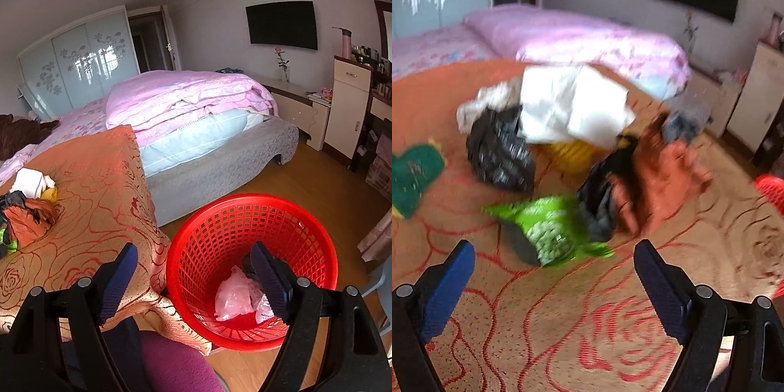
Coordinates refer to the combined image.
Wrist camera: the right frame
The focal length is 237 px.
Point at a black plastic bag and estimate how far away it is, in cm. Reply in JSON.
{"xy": [500, 153], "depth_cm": 13.6}
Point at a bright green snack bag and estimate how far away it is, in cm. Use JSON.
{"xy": [549, 229], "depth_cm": 11.9}
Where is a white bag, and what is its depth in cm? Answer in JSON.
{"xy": [576, 107], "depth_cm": 16.0}
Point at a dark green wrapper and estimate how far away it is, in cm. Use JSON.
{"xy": [403, 176], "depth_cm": 13.5}
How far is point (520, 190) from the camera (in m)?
0.158
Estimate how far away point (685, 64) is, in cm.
92.8
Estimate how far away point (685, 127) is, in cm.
11.5
